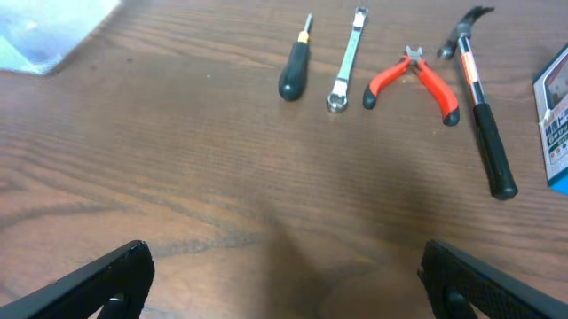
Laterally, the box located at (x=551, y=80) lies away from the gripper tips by 23.8 cm to the right.
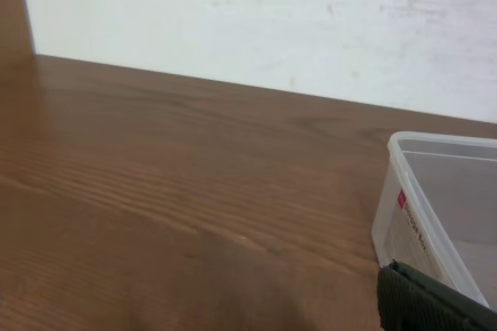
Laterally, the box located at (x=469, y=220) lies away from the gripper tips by 24.6 cm to the right.
